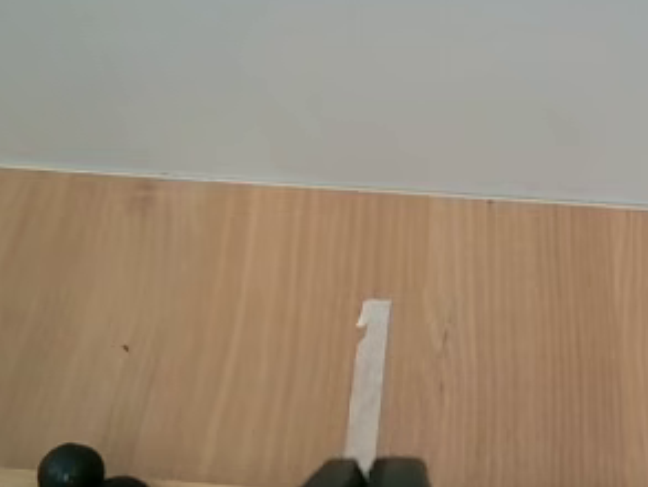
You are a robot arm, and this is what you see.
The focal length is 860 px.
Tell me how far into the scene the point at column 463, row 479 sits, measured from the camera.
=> It's about 320 mm away.
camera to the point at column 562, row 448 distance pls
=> Roughly 322 mm from the viewpoint.
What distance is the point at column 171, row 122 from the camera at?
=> The point at column 171, row 122 sits about 386 mm away.
